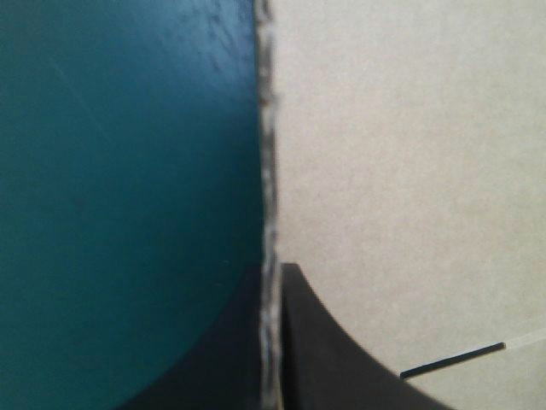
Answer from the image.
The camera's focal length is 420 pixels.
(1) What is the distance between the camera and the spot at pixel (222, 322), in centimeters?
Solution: 8.6 centimeters
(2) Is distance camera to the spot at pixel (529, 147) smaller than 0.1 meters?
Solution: no
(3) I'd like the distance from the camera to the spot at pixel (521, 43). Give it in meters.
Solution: 0.197 meters
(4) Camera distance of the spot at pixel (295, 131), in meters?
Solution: 0.202 meters
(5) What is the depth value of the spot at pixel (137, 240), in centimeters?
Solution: 21.6 centimeters
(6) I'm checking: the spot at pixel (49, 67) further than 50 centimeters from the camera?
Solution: no
